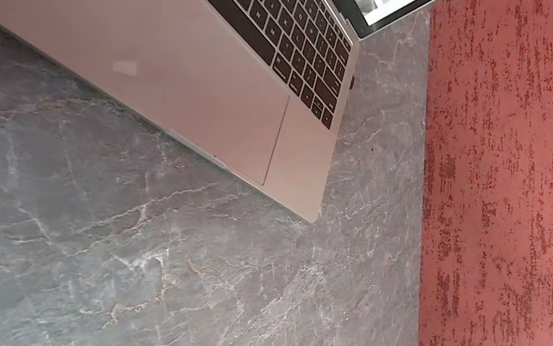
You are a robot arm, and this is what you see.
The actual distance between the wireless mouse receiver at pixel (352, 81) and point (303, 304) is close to 24 cm.
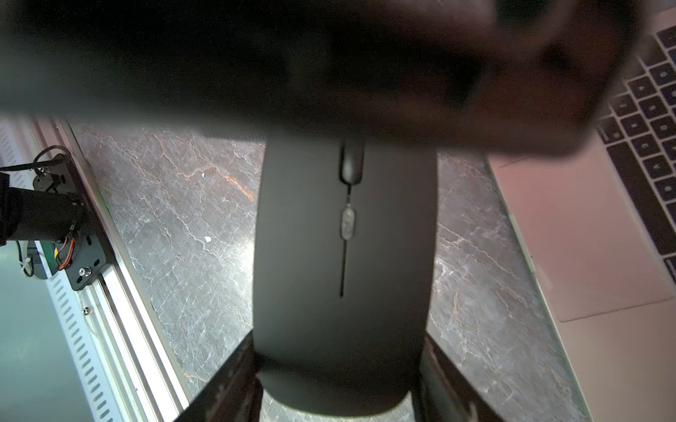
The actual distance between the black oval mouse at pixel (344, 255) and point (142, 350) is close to 38 cm.
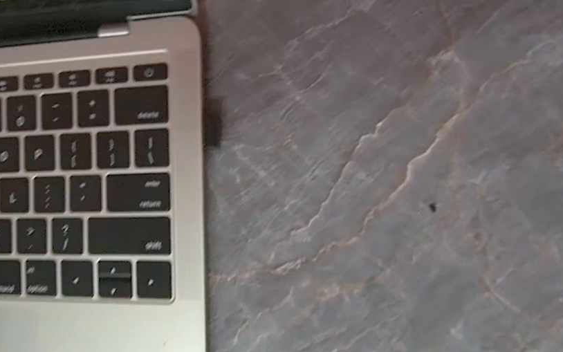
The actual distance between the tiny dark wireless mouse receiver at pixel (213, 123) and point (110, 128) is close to 5 cm.
